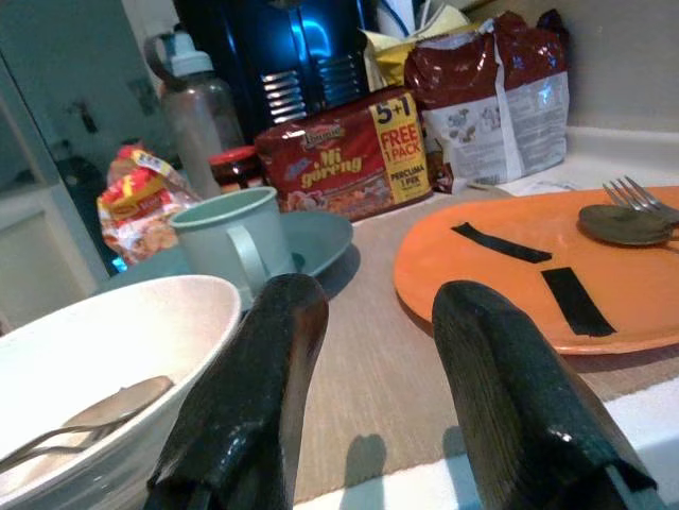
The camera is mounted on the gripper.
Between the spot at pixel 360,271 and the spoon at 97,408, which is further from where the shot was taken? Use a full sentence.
Of the spoon at 97,408 and the spot at pixel 360,271, the camera is farther from the spot at pixel 360,271.
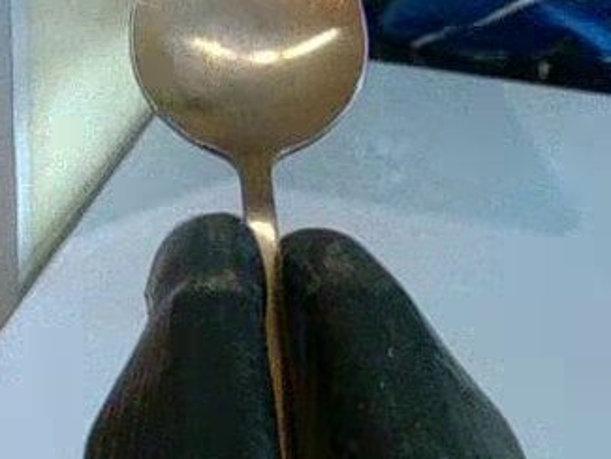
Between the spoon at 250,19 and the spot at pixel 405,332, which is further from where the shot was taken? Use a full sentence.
Of the spot at pixel 405,332 and the spoon at 250,19, the camera is farther from the spoon at 250,19.
